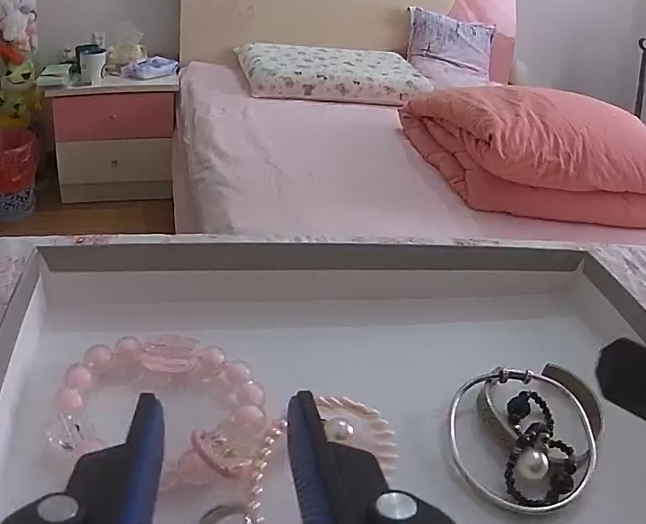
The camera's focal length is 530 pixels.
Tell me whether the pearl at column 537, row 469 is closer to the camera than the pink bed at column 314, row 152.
yes

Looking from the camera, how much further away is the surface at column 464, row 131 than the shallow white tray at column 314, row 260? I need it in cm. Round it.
96 cm

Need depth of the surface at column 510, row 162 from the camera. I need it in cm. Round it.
107 cm

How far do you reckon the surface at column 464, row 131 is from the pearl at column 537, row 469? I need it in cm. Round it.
114 cm

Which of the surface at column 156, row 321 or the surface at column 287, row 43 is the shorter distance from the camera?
the surface at column 156, row 321

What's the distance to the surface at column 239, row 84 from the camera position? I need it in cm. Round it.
170 cm

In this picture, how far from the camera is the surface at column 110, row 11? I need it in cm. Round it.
175 cm

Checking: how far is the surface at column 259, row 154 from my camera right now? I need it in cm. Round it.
124 cm

